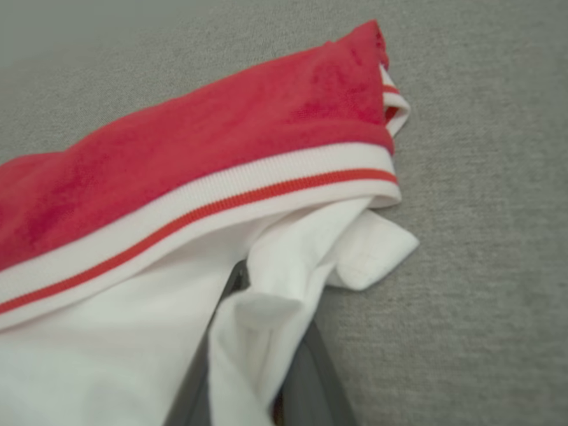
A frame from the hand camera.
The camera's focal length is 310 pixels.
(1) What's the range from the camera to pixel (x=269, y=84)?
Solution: 4.9 inches
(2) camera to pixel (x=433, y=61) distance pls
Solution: 5.2 inches
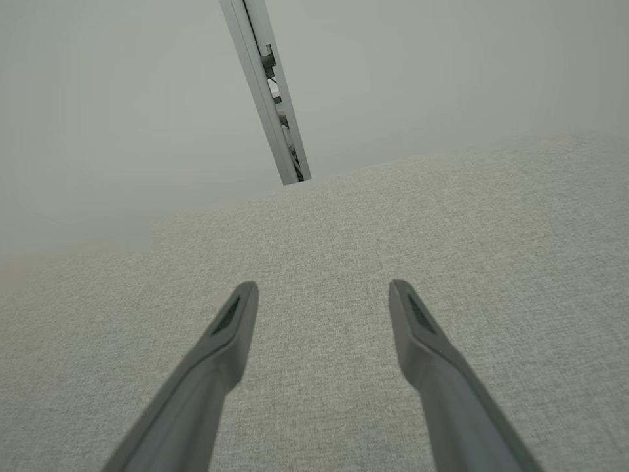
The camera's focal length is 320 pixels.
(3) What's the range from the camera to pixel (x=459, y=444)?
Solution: 2.3 inches
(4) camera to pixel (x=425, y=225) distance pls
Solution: 10.5 inches
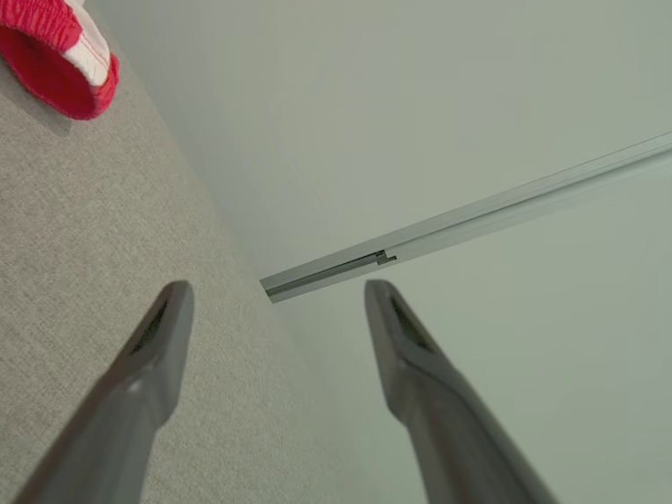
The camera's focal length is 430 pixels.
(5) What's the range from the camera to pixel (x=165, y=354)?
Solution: 3.1 inches
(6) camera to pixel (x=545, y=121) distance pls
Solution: 27.2 inches
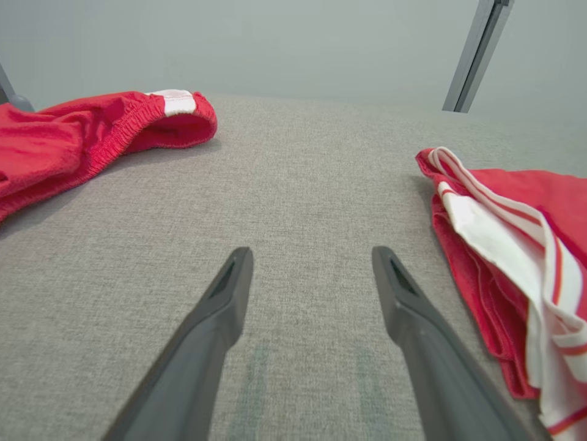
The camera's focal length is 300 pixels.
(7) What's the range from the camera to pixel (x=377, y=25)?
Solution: 22.4 inches
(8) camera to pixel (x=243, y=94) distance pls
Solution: 26.5 inches
